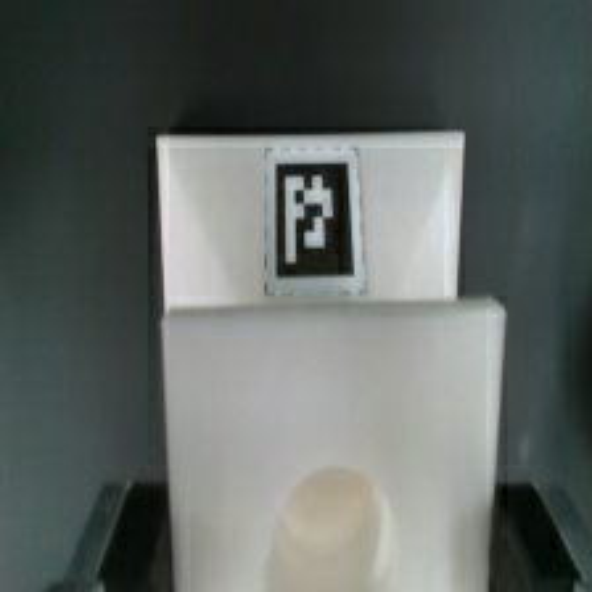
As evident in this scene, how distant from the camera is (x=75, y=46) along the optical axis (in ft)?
0.395

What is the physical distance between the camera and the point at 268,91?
12.4cm

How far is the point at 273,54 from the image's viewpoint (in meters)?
0.123

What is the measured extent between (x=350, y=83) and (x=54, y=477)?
118mm

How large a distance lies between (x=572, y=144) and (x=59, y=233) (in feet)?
0.520

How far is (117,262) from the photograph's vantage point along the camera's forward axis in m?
0.129

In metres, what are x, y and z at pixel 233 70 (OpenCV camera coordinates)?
(-0.020, -0.037, 0.123)

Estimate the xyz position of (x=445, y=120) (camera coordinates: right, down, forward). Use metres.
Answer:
(0.044, -0.029, 0.128)

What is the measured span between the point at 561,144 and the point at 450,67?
0.126 feet

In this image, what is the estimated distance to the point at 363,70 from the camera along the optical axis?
125 millimetres

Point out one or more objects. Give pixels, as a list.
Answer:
- small round bump (331, 503)
- tag (313, 218)

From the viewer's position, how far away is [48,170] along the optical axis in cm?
12.4

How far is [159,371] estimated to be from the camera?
0.438ft

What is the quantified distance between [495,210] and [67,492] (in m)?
0.147

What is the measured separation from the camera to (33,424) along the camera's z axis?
0.134 metres
